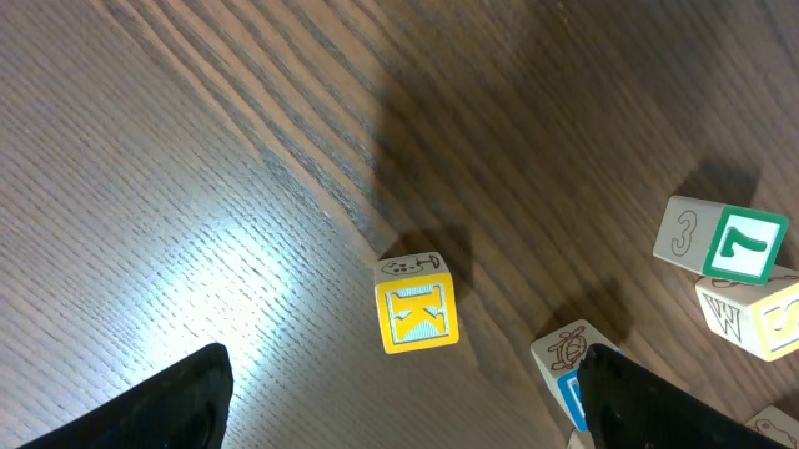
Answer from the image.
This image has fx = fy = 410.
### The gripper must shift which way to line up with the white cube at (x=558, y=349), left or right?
Right.

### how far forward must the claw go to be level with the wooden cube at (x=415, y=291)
5.7 cm.

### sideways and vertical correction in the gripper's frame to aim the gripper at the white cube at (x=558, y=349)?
7.1 cm right, then 5.9 cm down.

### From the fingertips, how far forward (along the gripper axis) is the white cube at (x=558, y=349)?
6.9 cm.

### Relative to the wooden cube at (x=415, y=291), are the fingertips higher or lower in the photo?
Lower.

